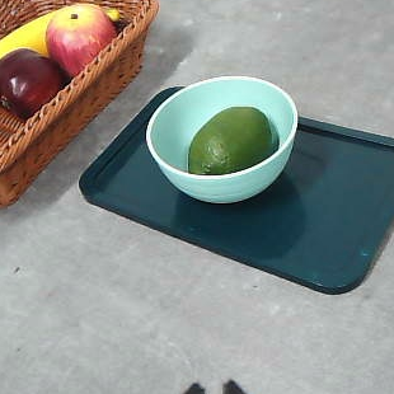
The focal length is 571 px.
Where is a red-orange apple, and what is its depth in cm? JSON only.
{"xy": [80, 36], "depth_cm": 54.5}
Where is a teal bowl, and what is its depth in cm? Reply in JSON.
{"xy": [174, 125], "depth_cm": 46.7}
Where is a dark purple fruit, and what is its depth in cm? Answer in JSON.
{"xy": [22, 79], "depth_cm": 53.2}
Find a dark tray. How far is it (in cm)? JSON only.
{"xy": [341, 201], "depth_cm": 46.0}
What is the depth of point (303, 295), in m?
0.416
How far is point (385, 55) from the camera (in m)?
0.571
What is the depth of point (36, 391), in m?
0.401
